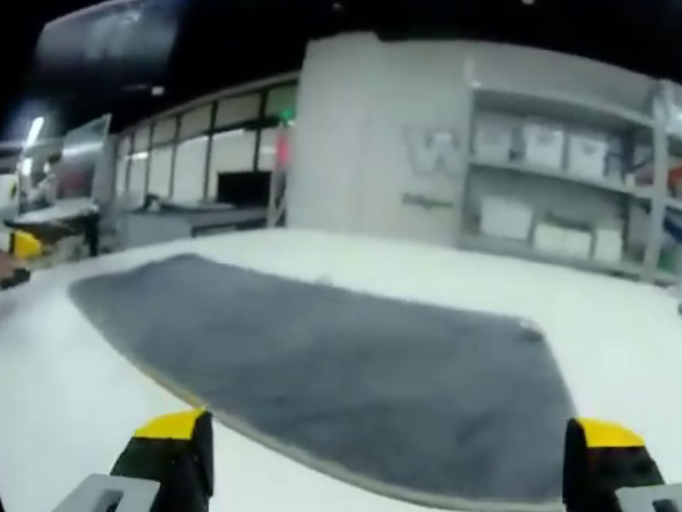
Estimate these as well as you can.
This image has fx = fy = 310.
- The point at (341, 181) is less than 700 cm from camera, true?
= Yes.
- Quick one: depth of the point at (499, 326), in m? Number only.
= 0.368
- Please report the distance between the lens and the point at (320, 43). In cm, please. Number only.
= 281.7
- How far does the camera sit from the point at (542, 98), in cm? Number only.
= 166.6
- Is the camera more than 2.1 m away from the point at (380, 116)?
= Yes.
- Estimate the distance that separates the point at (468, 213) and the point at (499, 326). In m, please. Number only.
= 2.394
